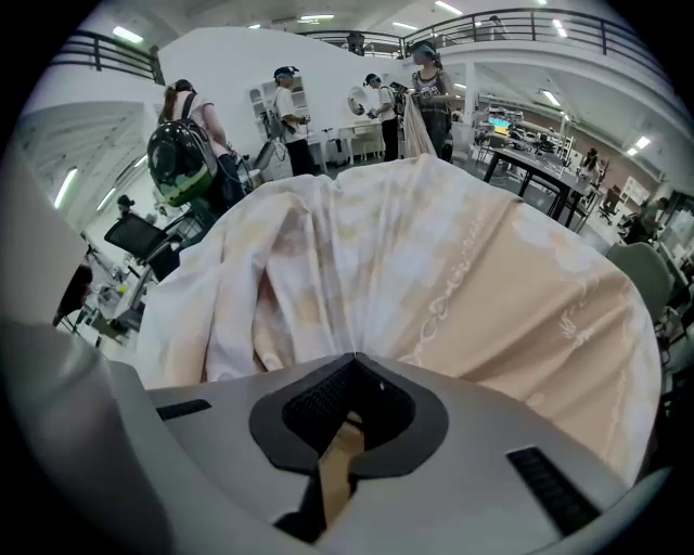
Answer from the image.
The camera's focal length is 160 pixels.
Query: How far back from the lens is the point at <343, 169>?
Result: about 2.75 m
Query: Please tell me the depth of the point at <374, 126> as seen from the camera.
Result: about 2.53 m
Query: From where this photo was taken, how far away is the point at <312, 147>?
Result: about 2.60 m
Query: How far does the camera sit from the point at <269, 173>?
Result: about 2.61 m
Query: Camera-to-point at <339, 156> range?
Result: about 2.77 m
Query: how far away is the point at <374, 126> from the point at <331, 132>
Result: about 0.86 m
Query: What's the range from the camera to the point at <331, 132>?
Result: about 2.56 m
